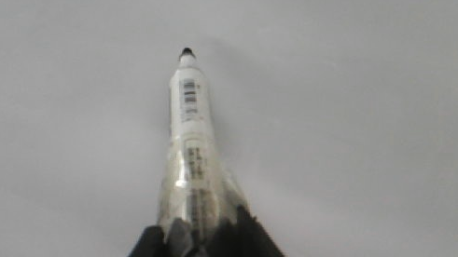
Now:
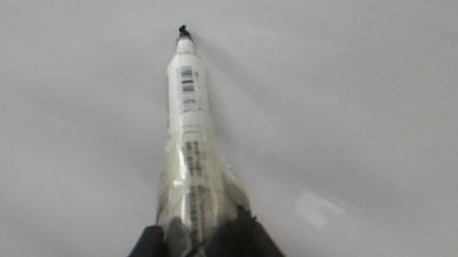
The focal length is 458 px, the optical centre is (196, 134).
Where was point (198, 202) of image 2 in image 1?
moved
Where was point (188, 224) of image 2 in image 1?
moved
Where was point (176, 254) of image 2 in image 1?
on the gripper
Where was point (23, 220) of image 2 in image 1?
out of view
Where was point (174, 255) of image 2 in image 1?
on the gripper
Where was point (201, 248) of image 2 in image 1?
on the gripper
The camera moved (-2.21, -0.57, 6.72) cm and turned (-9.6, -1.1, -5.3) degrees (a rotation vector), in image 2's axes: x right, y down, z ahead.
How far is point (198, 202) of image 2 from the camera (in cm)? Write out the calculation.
Same point in image 1: it moved, so can't triangulate
Depth by eye ≈ 11.6 cm
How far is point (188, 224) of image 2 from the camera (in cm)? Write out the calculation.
Same point in image 1: it moved, so can't triangulate
Depth by eye ≈ 11.1 cm
